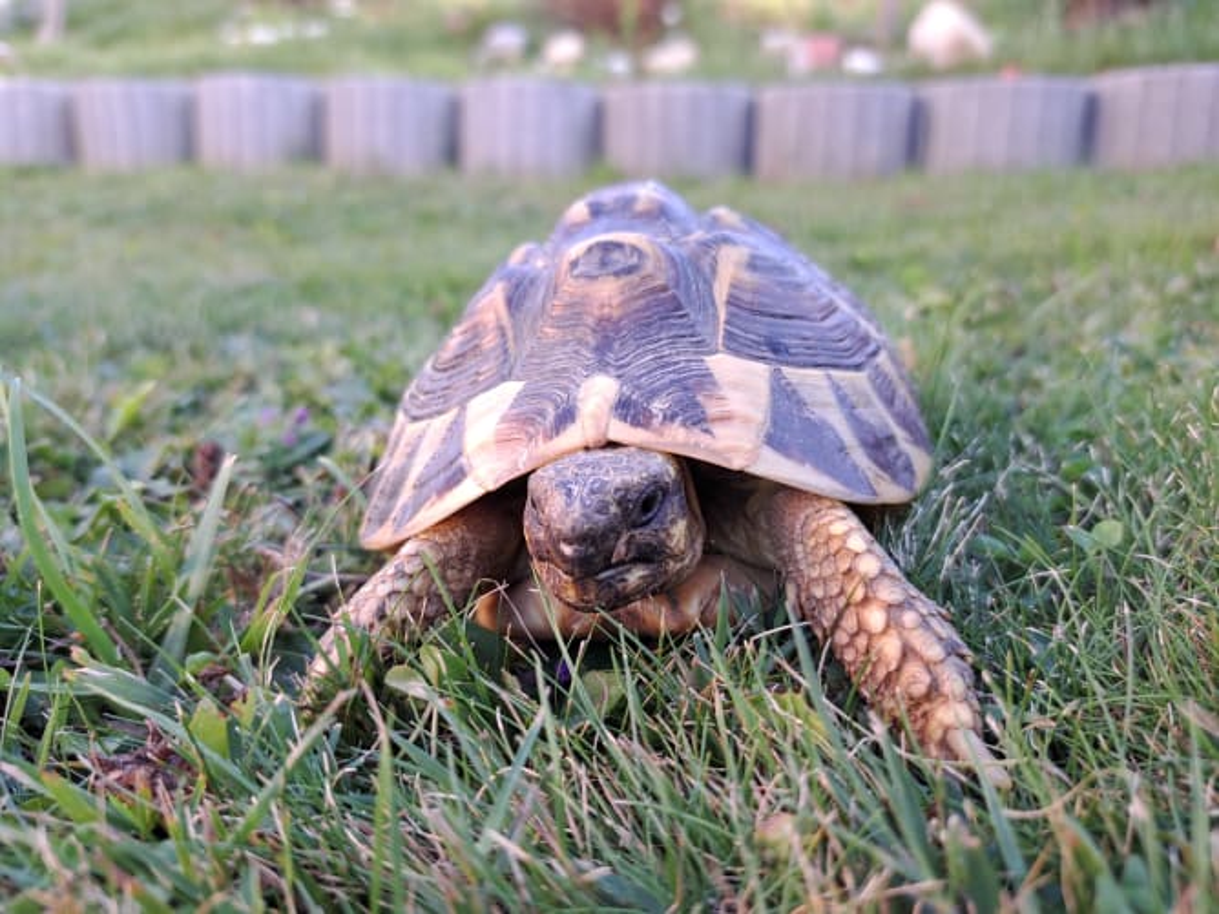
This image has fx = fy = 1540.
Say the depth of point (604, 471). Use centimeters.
30.7 cm.
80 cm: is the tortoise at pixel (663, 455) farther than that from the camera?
No.
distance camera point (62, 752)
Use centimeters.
28.6 cm.
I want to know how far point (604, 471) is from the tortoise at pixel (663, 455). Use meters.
0.020 m.
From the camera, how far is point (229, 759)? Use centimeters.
27.9 cm.
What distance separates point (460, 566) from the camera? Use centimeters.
34.3 cm.
